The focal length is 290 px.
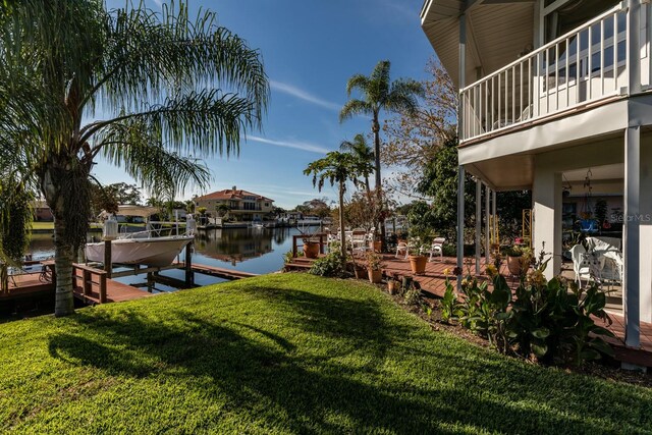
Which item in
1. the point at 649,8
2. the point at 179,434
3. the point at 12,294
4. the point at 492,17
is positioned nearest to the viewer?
the point at 179,434

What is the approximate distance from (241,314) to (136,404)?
2.45 meters

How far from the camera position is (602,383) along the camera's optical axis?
297cm

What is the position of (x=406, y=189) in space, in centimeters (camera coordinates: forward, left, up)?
(1650, -455, 155)

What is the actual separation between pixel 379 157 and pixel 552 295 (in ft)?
41.5

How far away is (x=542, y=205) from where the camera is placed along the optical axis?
552cm

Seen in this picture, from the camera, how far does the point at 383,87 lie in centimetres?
1458

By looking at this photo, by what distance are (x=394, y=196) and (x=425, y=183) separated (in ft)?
5.50

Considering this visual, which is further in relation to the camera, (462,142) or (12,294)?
(12,294)

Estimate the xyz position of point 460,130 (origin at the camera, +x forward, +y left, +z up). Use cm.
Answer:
(579, -266, 171)

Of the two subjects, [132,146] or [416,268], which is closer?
[132,146]

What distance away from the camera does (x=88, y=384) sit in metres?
3.12

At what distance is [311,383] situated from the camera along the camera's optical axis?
3.05 metres

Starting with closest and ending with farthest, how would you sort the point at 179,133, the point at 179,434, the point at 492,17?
the point at 179,434 < the point at 179,133 < the point at 492,17

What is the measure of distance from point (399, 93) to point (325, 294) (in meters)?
11.7

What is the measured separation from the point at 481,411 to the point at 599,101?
3.85 metres

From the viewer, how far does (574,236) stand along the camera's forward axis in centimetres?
928

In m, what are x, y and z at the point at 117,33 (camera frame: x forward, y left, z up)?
(4.86, 3.45, 3.05)

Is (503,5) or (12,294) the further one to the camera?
(12,294)

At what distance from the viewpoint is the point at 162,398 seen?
282 centimetres

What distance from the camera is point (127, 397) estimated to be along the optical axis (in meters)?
2.86

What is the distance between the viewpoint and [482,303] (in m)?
3.91

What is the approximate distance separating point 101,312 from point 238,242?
25981 millimetres
